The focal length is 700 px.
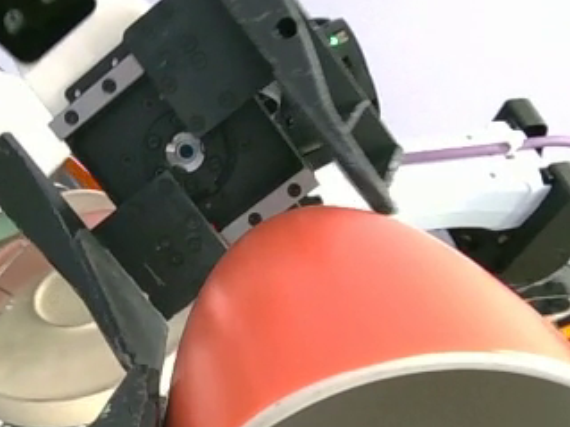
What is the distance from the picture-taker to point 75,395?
390mm

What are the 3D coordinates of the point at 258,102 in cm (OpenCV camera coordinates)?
(-1.2, -4.4, 28.9)

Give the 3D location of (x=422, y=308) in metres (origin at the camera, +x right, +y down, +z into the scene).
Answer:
(0.020, 0.014, 0.106)

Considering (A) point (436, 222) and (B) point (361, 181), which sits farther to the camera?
(A) point (436, 222)

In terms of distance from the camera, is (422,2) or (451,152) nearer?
(451,152)

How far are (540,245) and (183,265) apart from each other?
12.97 inches

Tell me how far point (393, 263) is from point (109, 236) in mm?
182

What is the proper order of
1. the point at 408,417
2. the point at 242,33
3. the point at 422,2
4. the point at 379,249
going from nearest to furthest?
the point at 379,249 < the point at 408,417 < the point at 242,33 < the point at 422,2

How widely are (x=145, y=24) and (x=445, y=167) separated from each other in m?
0.259

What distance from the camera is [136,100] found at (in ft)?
0.946

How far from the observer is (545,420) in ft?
0.454

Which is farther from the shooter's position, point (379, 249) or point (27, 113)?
point (27, 113)

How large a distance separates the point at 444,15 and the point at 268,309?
81.4 cm

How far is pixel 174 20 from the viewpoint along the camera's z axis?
0.272 m

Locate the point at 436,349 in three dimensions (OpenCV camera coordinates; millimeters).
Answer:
(20, 18, 94)

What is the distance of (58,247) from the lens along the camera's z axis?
245 millimetres

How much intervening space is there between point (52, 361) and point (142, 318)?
201 mm

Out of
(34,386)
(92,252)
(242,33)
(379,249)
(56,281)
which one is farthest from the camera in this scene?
(56,281)

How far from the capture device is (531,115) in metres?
0.518

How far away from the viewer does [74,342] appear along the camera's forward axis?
427 mm

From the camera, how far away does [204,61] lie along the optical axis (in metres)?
0.274

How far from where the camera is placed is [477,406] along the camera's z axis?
6.05 inches
